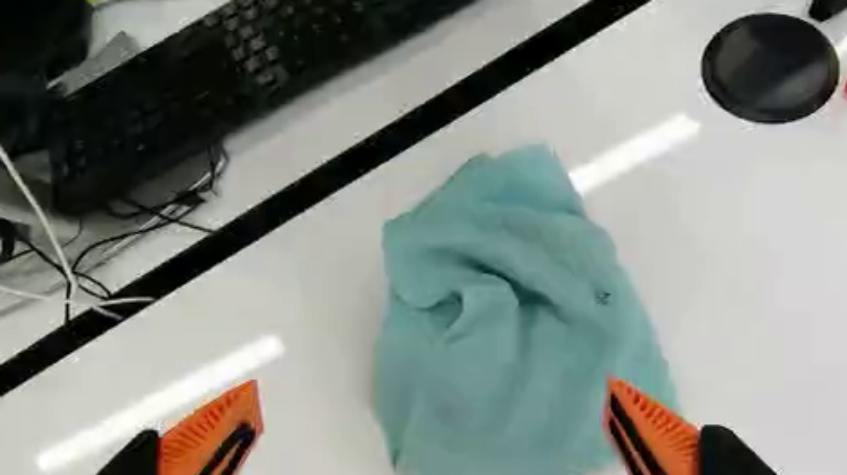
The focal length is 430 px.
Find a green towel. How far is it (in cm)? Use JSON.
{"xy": [509, 333], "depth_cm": 27.8}
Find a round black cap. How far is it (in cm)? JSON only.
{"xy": [770, 67], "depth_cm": 30.7}
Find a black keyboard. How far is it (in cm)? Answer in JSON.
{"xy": [283, 45], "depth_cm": 36.2}
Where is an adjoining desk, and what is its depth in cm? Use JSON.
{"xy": [238, 180], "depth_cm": 38.2}
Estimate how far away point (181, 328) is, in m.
0.373
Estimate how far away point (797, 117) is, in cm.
29.8
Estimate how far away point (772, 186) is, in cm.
29.5
